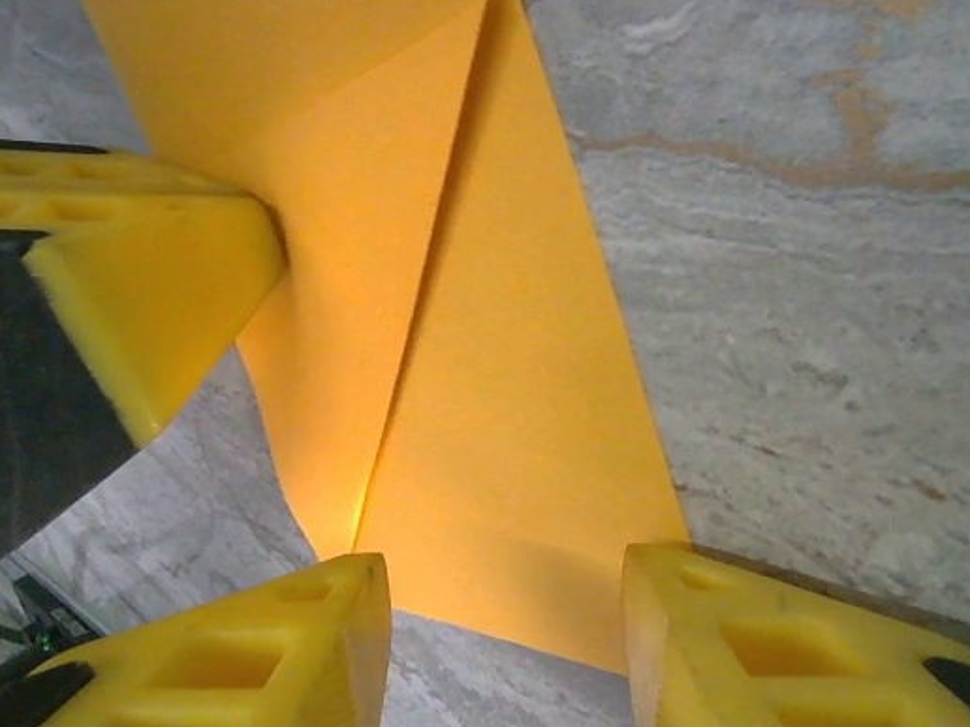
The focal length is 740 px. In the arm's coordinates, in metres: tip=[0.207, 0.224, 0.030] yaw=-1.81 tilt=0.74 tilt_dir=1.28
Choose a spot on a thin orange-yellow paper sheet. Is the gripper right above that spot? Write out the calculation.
Thin orange-yellow paper sheet: pixel (311, 19)
Going straight down, the gripper lands at: (585, 518)
Error right in the image ≈ -0.048 m
Error up in the image ≈ 0.066 m
Image right, in the arm's axes = (cos(yaw), sin(yaw)) = (cos(-1.81), sin(-1.81)) = (-0.237, -0.972)
Image up, in the arm's axes = (-sin(yaw), cos(yaw)) = (0.972, -0.237)
Move = error right · image right + error up · image up = -0.048 · (-0.237, -0.972) + 0.066 · (0.972, -0.237) = (0.076, 0.031) m
New position = tip + move = (0.207, 0.224) + (0.076, 0.031) = (0.283, 0.255) m
Length of the move = √(0.076² + 0.031²) = 0.082 m
Lined up (within 0.02 m)? 0.082 ≥ 0.02, so no
